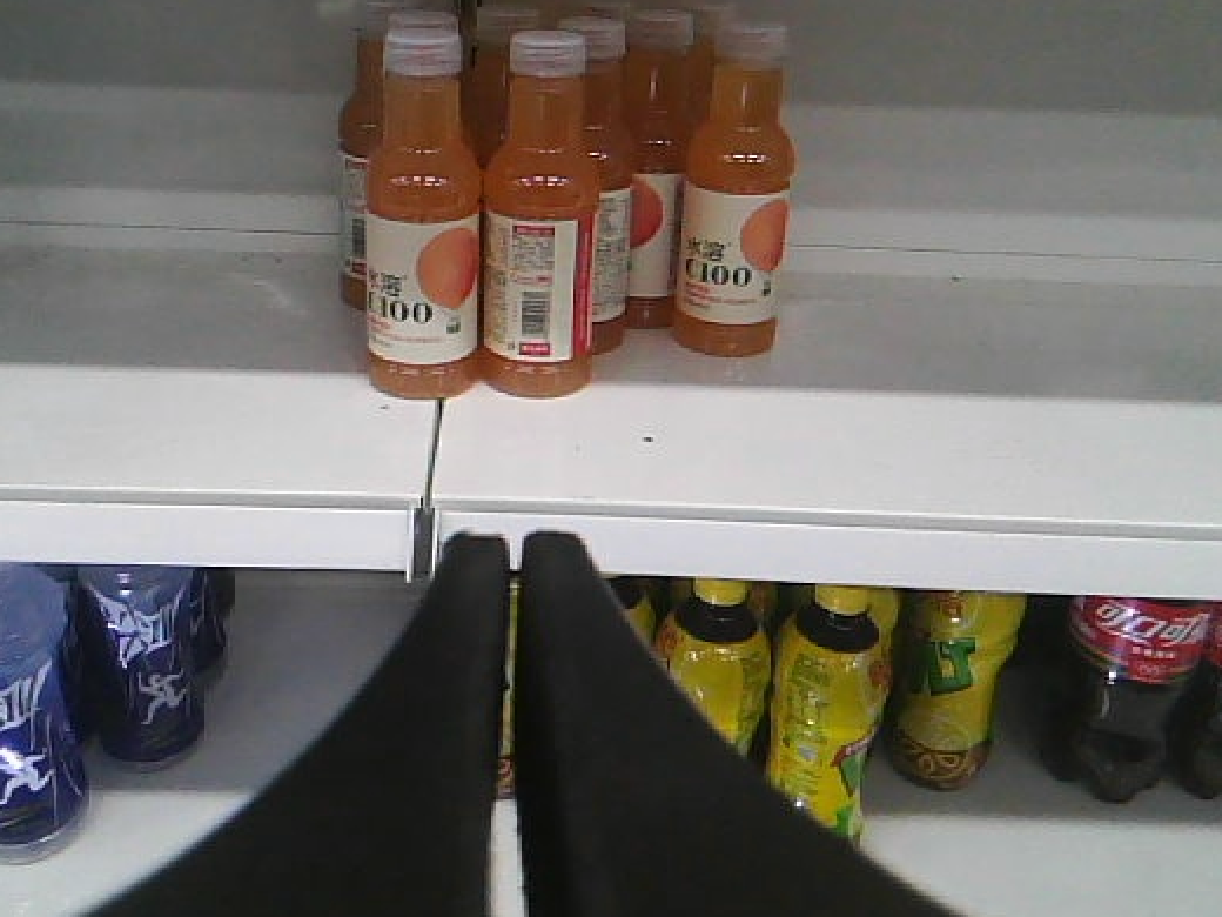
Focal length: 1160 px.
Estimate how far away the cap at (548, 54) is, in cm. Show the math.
Real size: about 3.7 cm
Edge pixels: (511, 54), (583, 54)
Apparent size = 583 - 511 = 72 px
Distance = focal length * real size / apparent size = 1160 * 3.7 / 72 = 59.6 cm
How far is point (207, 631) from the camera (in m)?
0.828
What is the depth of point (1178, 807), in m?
0.775
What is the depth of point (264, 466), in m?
0.574
